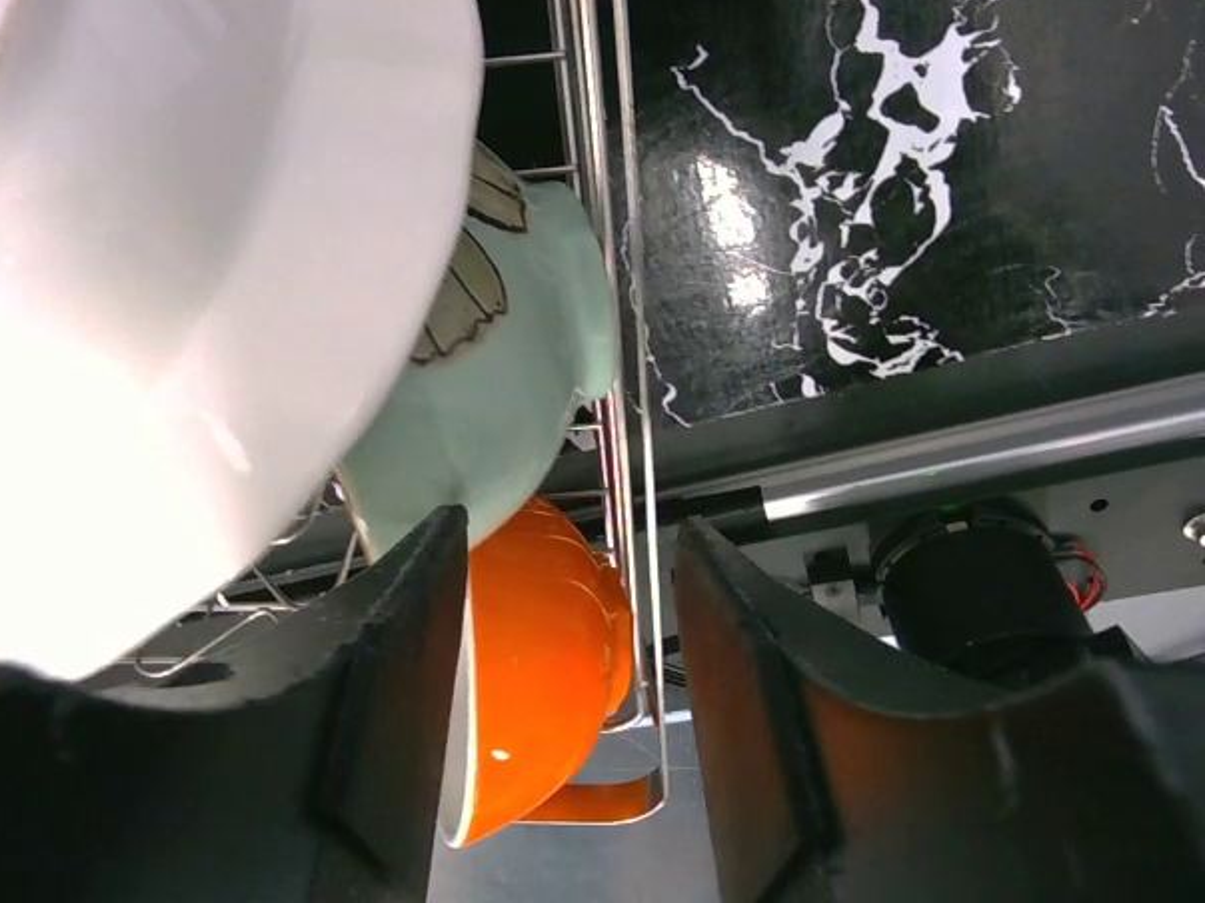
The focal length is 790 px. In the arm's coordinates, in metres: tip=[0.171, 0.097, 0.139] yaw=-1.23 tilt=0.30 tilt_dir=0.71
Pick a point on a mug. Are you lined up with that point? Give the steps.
Mug: at (518, 342)
Going straight down, the gripper lands at: (589, 393)
Offset right in the picture ≈ -0.013 m
Offset up in the picture ≈ 0.023 m
Picture right, in the arm's axes = (cos(yaw), sin(yaw)) = (cos(-1.23), sin(-1.23)) = (0.334, -0.942)
Picture up, in the arm's axes = (-sin(yaw), cos(yaw)) = (0.942, 0.334)
Move = offset right × picture right + offset up × picture up = -0.013 × (0.334, -0.942) + 0.023 × (0.942, 0.334) = (0.017, 0.020) m
New position = tip + move = (0.171, 0.097) + (0.017, 0.020) = (0.188, 0.117) m
Distance to move = √(0.017² + 0.020²) = 0.026 m
Lined up (within 0.02 m)? 0.026 ≥ 0.02, so no
